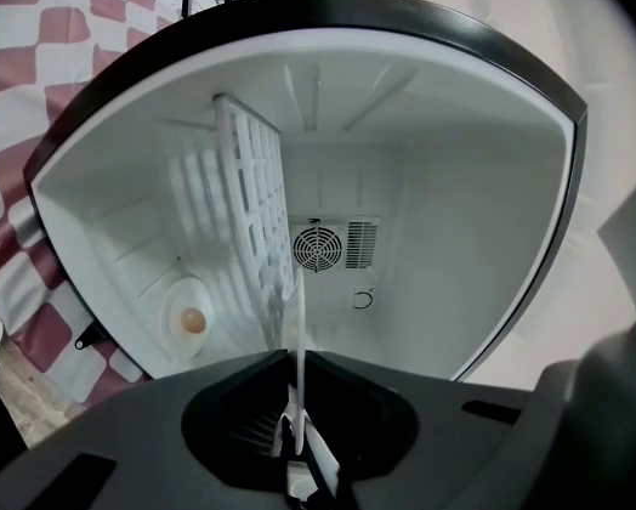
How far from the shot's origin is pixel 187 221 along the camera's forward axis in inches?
10.64

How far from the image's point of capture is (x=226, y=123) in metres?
0.075

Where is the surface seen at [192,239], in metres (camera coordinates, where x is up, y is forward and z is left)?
(0.030, 0.287, 0.227)

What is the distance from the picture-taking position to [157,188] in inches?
8.44

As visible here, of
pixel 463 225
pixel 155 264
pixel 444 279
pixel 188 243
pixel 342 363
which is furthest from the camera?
pixel 188 243

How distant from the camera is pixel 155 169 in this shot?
0.204 meters

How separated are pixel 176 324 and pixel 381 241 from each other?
0.375 metres

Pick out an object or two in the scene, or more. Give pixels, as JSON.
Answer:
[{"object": "wire shelf", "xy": [255, 199]}]

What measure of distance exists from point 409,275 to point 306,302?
0.204 m

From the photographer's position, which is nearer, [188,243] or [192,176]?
[192,176]

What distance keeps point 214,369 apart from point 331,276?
0.276m

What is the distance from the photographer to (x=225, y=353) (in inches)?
11.61

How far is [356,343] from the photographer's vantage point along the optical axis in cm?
32.8

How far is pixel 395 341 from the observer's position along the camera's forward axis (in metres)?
0.287

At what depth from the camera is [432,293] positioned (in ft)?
0.661

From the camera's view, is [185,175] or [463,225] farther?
[185,175]

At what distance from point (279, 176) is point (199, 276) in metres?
0.259

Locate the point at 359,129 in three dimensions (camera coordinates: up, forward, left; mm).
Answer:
(134, 176, -47)
